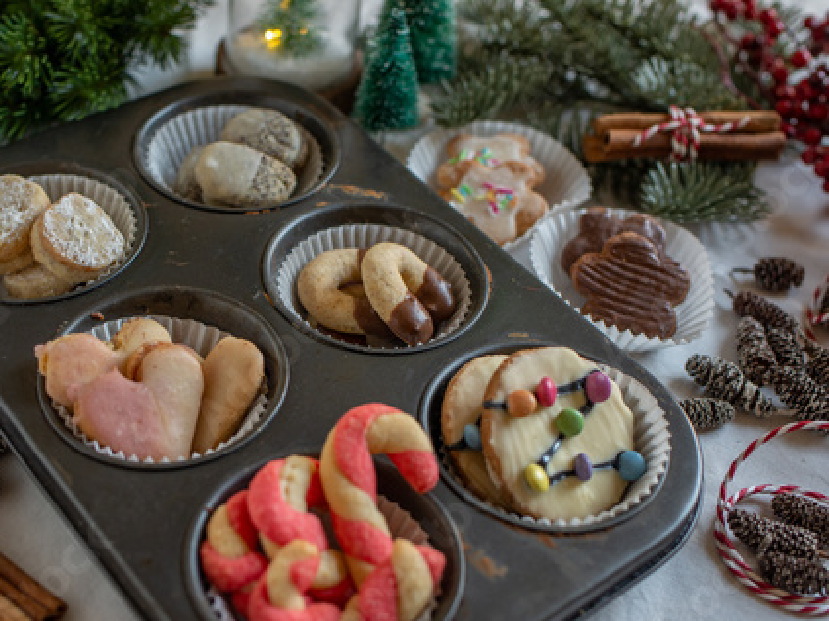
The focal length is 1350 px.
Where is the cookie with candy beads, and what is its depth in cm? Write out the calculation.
Pixel: (557, 435)
Edge pixels: (520, 351), (594, 514)
Size in the image = √((594 − 520)² + (514 − 351)²) = 179 px
True size ≈ 5.5 cm
Depth = focal length × true size ÷ size in the image = 1350 × 5.5 ÷ 179 = 41.5 cm
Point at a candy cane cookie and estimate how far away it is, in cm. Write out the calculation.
Pixel: (361, 478)
Edge pixels: (353, 578), (385, 404)
Size in the image = √((385 − 353)² + (578 − 404)²) = 177 px
True size ≈ 5.1 cm
Depth = focal length × true size ÷ size in the image = 1350 × 5.1 ÷ 177 = 38.9 cm
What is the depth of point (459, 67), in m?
0.613
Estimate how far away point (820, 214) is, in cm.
56.9
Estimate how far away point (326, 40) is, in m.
0.569
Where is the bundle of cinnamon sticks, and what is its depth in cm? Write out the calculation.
Pixel: (712, 143)
Edge pixels: (585, 138), (784, 136)
Size in the image = √((784 − 585)² + (138 − 136)²) = 199 px
True size ≈ 8.2 cm
Depth = focal length × true size ÷ size in the image = 1350 × 8.2 ÷ 199 = 55.6 cm
